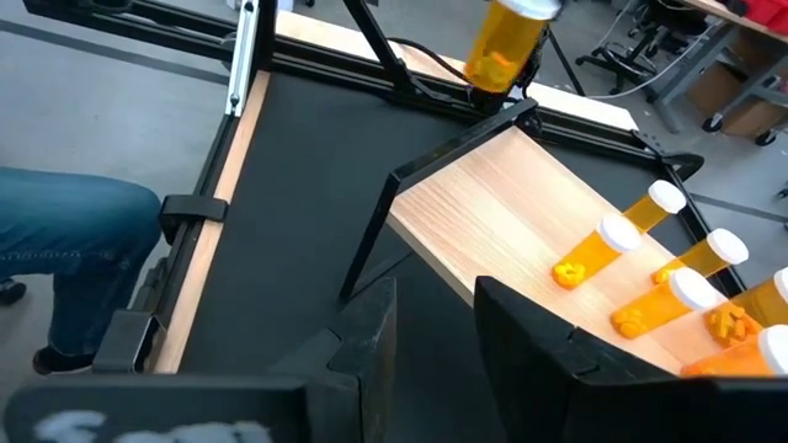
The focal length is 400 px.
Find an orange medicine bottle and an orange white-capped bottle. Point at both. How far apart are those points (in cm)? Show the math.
Orange medicine bottle: pixel (496, 47), depth ≈ 27.9 cm
Orange white-capped bottle: pixel (613, 239), depth ≈ 25.3 cm
Gap in the image plane ≈ 15.0 cm
Depth gap = 27.9 - 25.3 = 2.6 cm
Straight-line distance = √(gap in the image plane² + depth gap²) = √(15.0² + 2.6²) = 15.2 cm
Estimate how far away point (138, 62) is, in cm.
169.6
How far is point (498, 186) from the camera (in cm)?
33.9
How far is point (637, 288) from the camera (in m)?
0.32
